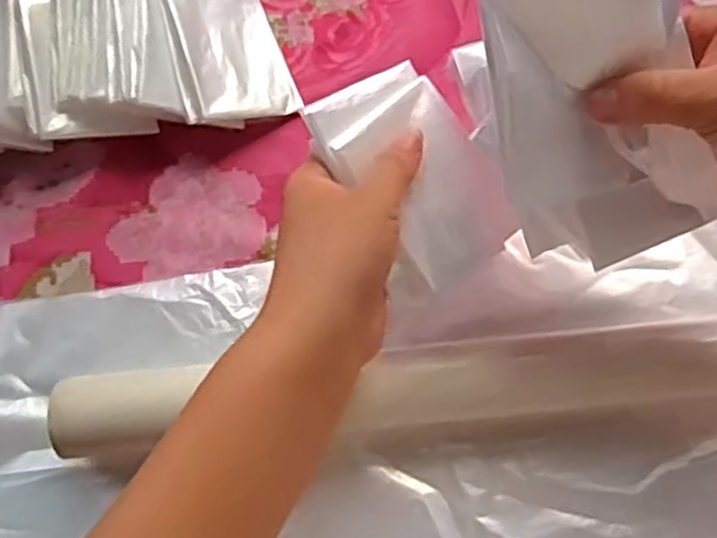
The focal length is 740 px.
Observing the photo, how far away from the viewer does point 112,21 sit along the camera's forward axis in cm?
41.8

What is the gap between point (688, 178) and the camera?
304mm

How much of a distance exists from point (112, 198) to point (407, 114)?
0.615 feet

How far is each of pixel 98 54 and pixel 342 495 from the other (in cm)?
27.2

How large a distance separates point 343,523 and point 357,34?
0.931ft

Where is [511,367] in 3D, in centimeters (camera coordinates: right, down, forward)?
(7.3, 4.7, 35.3)

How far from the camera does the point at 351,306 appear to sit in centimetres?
29.0

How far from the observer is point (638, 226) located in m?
0.317

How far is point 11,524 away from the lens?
1.232ft

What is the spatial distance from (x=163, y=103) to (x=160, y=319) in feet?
0.387

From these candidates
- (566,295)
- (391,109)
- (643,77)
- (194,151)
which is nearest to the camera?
(643,77)

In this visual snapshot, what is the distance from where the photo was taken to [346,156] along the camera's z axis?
12.76 inches

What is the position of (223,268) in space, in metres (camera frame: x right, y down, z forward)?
(-0.074, 0.000, 0.412)

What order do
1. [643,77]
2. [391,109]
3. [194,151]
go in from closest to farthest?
1. [643,77]
2. [391,109]
3. [194,151]

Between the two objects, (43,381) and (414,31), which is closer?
(43,381)

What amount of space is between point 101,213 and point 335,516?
0.212m

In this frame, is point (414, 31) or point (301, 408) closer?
point (301, 408)

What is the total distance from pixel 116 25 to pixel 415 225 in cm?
21.3

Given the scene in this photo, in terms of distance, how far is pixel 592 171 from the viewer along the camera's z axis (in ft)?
0.992

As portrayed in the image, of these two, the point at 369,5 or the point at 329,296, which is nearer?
the point at 329,296

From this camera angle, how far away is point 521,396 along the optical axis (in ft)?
1.166

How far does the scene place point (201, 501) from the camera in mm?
263

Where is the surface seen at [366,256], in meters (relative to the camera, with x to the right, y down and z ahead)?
(0.003, -0.005, 0.296)
